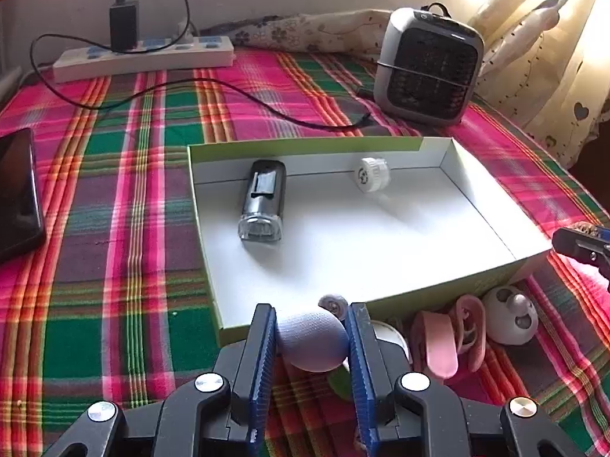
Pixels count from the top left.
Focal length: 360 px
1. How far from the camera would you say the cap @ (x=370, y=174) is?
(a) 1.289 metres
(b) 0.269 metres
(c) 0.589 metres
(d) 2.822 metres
(b) 0.269 metres
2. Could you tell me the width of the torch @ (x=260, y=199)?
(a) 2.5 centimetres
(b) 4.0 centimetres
(a) 2.5 centimetres
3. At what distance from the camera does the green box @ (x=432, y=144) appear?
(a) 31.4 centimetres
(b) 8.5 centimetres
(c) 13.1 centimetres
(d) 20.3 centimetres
(a) 31.4 centimetres
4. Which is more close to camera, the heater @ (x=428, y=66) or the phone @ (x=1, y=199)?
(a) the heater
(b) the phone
(b) the phone
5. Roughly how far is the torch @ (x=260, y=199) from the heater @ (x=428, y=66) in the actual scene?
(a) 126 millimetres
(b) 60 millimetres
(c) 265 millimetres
(c) 265 millimetres
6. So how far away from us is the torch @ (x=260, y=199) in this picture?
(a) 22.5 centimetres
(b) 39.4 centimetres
(a) 22.5 centimetres
